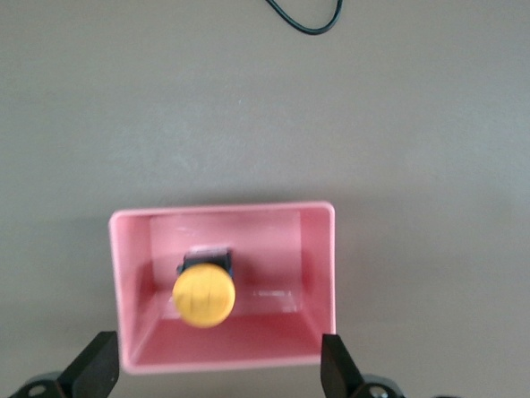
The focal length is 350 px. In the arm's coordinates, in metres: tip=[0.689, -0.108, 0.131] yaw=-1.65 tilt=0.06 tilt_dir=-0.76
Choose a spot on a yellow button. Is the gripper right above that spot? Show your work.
Yellow button: at (204, 291)
Going straight down, the gripper lands at: (224, 306)
Offset right in the picture ≈ -0.012 m
Offset up in the picture ≈ 0.009 m
Picture right, in the arm's axes = (cos(yaw), sin(yaw)) = (cos(-1.65), sin(-1.65)) = (-0.079, -0.997)
Picture up, in the arm's axes = (-sin(yaw), cos(yaw)) = (0.997, -0.079)
Move = offset right * picture right + offset up * picture up = -0.012 * (-0.079, -0.997) + 0.009 * (0.997, -0.079) = (0.010, 0.011) m
New position = tip + move = (0.689, -0.108) + (0.010, 0.011) = (0.699, -0.097) m
Length of the move = sqrt(0.010^2 + 0.011^2) = 0.015 m
Lined up (within 0.02 m)? 0.015 < 0.02, so yes
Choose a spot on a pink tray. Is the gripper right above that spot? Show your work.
Pink tray: at (280, 242)
Going straight down, the gripper lands at: (224, 306)
Offset right in the picture ≈ 0.047 m
Offset up in the picture ≈ 0.028 m
Picture right, in the arm's axes = (cos(yaw), sin(yaw)) = (cos(-1.65), sin(-1.65)) = (-0.079, -0.997)
Picture up, in the arm's axes = (-sin(yaw), cos(yaw)) = (0.997, -0.079)
Move = offset right * picture right + offset up * picture up = 0.047 * (-0.079, -0.997) + 0.028 * (0.997, -0.079) = (0.024, -0.049) m
New position = tip + move = (0.689, -0.108) + (0.024, -0.049) = (0.713, -0.157) m
Length of the move = sqrt(0.024^2 + (-0.049)^2) = 0.055 m
Lined up (within 0.02 m)? 0.055 >= 0.02, so no
